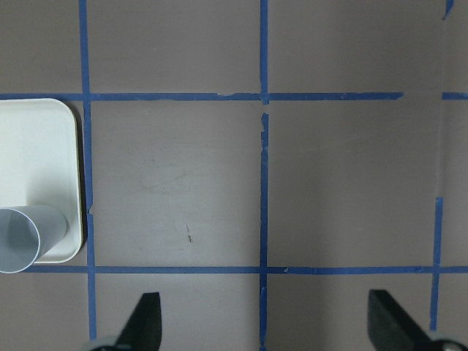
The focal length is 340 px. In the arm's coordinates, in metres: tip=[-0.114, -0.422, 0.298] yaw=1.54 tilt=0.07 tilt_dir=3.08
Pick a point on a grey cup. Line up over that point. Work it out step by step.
Grey cup: at (25, 237)
Where the gripper would land: (246, 209)
Gap right in the image ≈ -0.299 m
Gap up in the image ≈ -0.029 m
Image right, in the arm's axes = (cos(yaw), sin(yaw)) = (cos(1.54), sin(1.54)) = (0.031, 1.000)
Image up, in the arm's axes = (-sin(yaw), cos(yaw)) = (-1.000, 0.031)
Move = gap right * image right + gap up * image up = -0.299 * (0.031, 1.000) + (-0.029) * (-1.000, 0.031) = (0.020, -0.300) m
Goal = tip + move = (-0.114, -0.422) + (0.020, -0.300) = (-0.094, -0.722) m
Distance to move = sqrt(0.020^2 + (-0.300)^2) = 0.301 m
Already lined up (within 0.02 m)? 0.301 >= 0.02, so no
